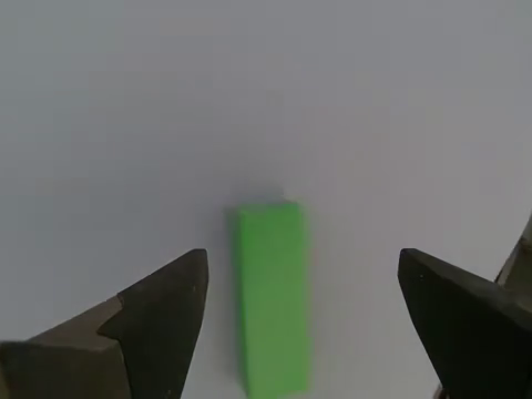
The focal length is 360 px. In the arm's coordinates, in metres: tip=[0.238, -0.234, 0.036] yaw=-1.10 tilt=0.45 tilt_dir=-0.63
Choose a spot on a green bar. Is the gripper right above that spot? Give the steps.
Green bar: at (272, 298)
Going straight down, the gripper lands at: (263, 241)
Offset right in the picture ≈ 0.004 m
Offset up in the picture ≈ -0.023 m
Picture right, in the arm's axes = (cos(yaw), sin(yaw)) = (cos(-1.10), sin(-1.10)) = (0.454, -0.891)
Picture up, in the arm's axes = (-sin(yaw), cos(yaw)) = (0.891, 0.454)
Move = offset right × picture right + offset up × picture up = 0.004 × (0.454, -0.891) + (-0.023) × (0.891, 0.454) = (-0.019, -0.014) m
New position = tip + move = (0.238, -0.234) + (-0.019, -0.014) = (0.219, -0.248) m
Length of the move = √((-0.019)² + (-0.014)²) = 0.024 m
Lined up (within 0.02 m)? 0.024 ≥ 0.02, so no
